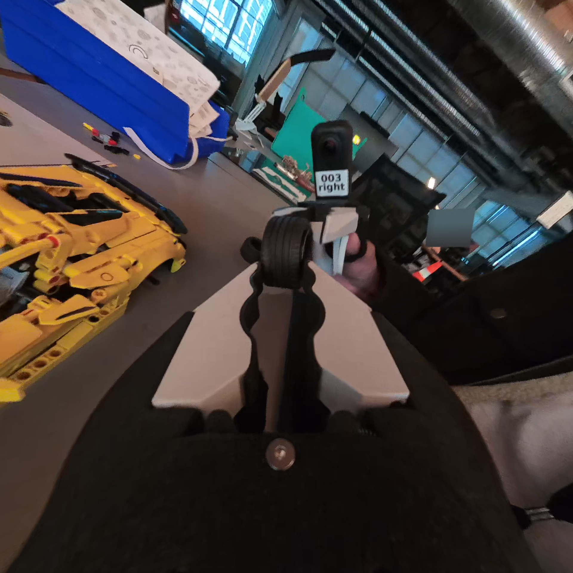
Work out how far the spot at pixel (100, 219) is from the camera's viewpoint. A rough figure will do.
16 centimeters, roughly.
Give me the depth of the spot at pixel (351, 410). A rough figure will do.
About 7 centimeters.
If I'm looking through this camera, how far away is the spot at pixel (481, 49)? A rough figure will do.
That's 361 centimeters.
